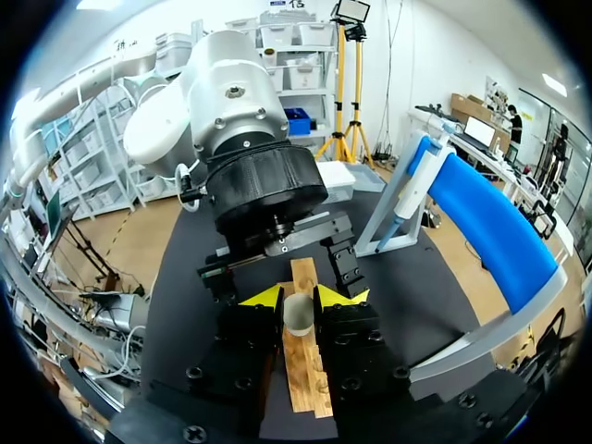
Operator: How far back is the pipette at pixel 413,185 relative to the spot at pixel 170,93, as seen by the camera?
a. 4.4 inches
b. 2.6 inches
Robot: b
Operator: Depth of the spot at pixel 267,51 from the viewer?
a. 41.4 inches
b. 67.7 inches
Robot: a
Operator: Would you say the spot at pixel 204,133 is behind the spot at pixel 442,92, depth-wise, from the camera's view?
a. Yes
b. No
Robot: b
Operator: Distance of the spot at pixel 447,113 from the lens?
a. 304.3 inches
b. 43.2 inches
c. 82.9 inches
d. 158.8 inches
Robot: c
Operator: So how far is the spot at pixel 219,145 from the spot at pixel 335,228?
a. 2.2 inches
b. 4.7 inches
Robot: b
